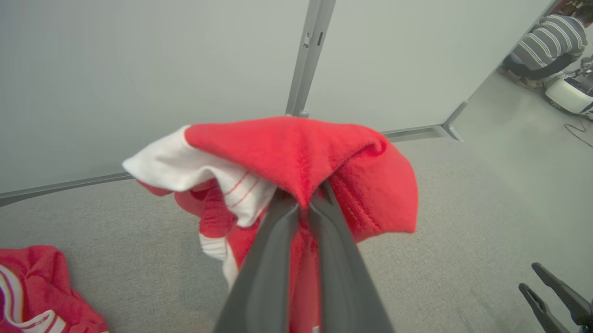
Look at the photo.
- Which is further off, the surface at x=119, y=201 or the surface at x=164, y=294? Answer in a sentence.
- Between the surface at x=119, y=201 and the surface at x=164, y=294, the object deeper in the scene is the surface at x=119, y=201.
- Estimate the distance that separates the surface at x=164, y=294 and the surface at x=149, y=302. Answer in a sentence.
- The surface at x=164, y=294 and the surface at x=149, y=302 sit about 1.6 cm from each other.
- Now find how far the surface at x=181, y=296 is from the surface at x=496, y=100. Answer in a sentence.
- The surface at x=496, y=100 and the surface at x=181, y=296 are 237.4 cm apart.
